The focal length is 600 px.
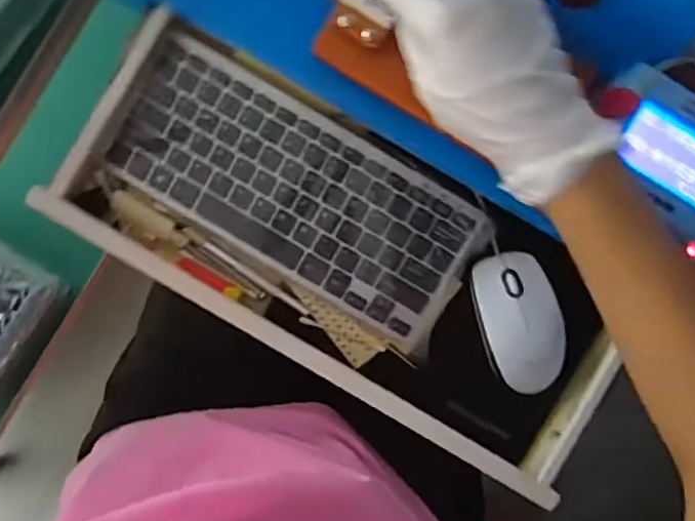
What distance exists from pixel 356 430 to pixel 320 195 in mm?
199

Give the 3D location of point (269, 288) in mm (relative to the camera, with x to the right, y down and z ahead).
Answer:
(-61, 22, 467)

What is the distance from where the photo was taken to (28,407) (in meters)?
0.995

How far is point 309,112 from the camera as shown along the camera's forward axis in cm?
45.6

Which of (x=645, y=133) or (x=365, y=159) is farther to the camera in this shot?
(x=365, y=159)

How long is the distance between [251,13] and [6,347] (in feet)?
1.983

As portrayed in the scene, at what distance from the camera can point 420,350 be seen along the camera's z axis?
47.1 cm

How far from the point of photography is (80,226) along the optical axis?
0.425m

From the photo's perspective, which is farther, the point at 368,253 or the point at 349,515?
the point at 368,253

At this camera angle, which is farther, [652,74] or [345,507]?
[345,507]

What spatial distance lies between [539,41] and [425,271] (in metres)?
0.202

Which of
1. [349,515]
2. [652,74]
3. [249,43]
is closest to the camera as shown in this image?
[652,74]

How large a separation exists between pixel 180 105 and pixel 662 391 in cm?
37.5

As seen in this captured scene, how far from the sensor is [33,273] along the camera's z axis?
0.811 m

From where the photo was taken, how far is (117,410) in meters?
0.505

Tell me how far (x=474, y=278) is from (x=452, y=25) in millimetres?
222

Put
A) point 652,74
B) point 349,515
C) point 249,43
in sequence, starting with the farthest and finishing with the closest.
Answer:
point 249,43 > point 349,515 > point 652,74

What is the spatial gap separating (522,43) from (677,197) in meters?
0.149

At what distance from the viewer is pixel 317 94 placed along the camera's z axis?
0.458 meters

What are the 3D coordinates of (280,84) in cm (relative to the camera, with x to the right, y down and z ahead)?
(-5.1, -13.5, 45.9)

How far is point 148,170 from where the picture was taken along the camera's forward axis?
462 mm

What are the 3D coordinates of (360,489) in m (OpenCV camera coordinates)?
(0.009, 0.161, 0.423)

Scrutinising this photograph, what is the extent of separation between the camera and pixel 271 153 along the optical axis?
459 millimetres
